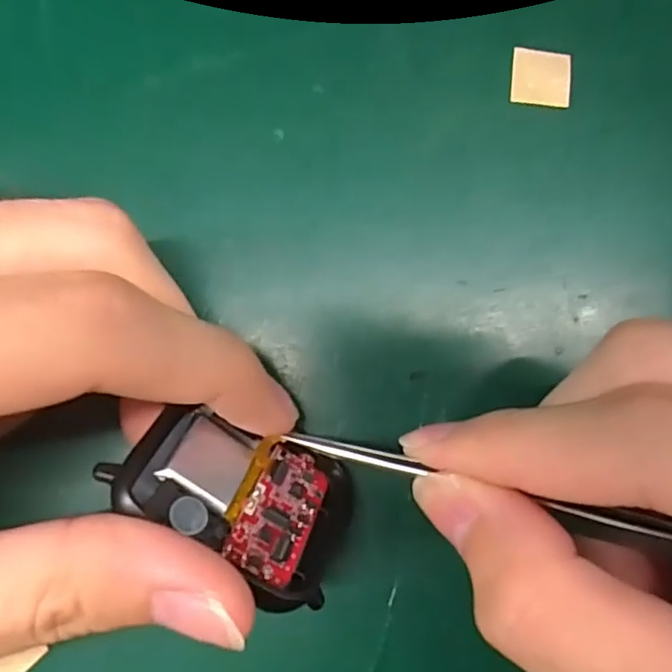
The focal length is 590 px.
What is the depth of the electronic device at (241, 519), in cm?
11.9
